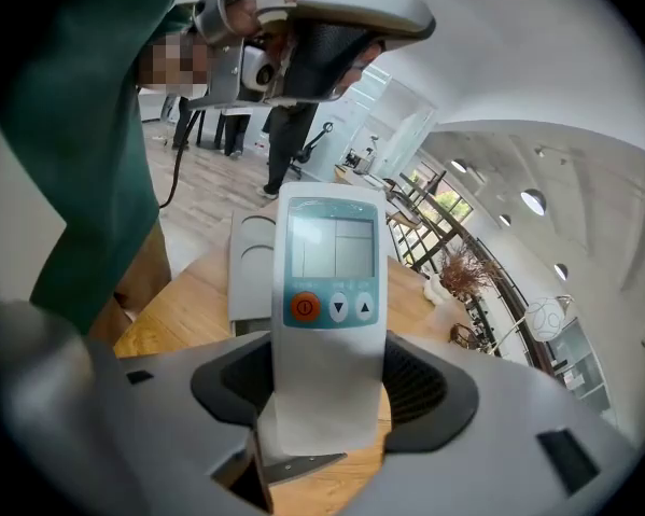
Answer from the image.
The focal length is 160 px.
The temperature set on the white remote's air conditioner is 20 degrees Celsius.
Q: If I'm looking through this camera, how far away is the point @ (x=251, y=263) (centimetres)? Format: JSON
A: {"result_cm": 25.5}
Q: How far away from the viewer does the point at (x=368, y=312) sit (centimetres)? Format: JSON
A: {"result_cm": 8.8}
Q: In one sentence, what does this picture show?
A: A wide-angle view from a gripper shows its jaws around a white remote above a wooden table in a bright indoor room with people nearby.
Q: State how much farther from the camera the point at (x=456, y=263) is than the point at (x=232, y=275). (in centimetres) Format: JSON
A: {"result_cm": 21.1}
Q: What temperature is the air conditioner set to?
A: The air conditioner is set to 20 degrees Celsius.
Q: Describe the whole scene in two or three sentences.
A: A gripper with black pads is around a white handheld remote with a small screen, above a wooden table. A person in green stands on the left near another handheld device, and other people's legs are visible further back. The bright room has a light floor, a white ceiling with round lamps, and dried plants on the right.
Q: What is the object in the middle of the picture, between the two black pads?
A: A white remote control
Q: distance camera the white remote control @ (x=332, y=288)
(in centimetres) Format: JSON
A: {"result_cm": 8.7}
